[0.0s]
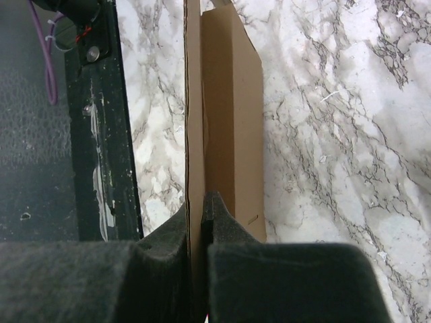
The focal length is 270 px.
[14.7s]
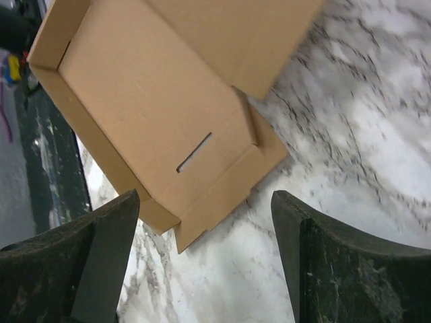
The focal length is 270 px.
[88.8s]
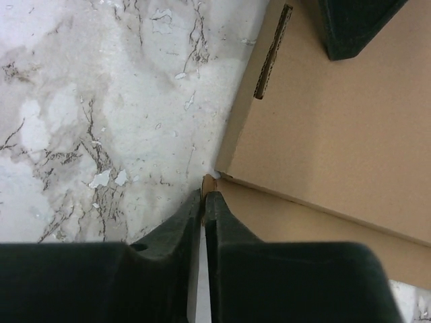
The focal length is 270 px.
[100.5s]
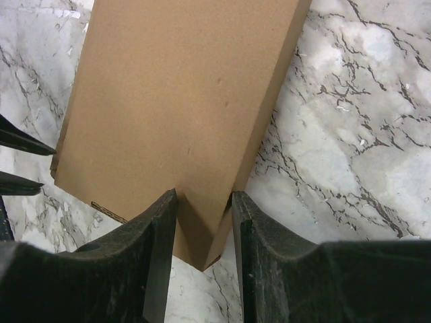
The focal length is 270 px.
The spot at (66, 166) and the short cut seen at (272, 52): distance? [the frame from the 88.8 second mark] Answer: 12 cm
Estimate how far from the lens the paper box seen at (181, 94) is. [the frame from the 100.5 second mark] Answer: 15 cm
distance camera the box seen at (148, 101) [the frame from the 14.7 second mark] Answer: 24 cm
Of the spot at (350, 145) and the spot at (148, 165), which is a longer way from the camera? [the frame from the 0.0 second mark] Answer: the spot at (148, 165)
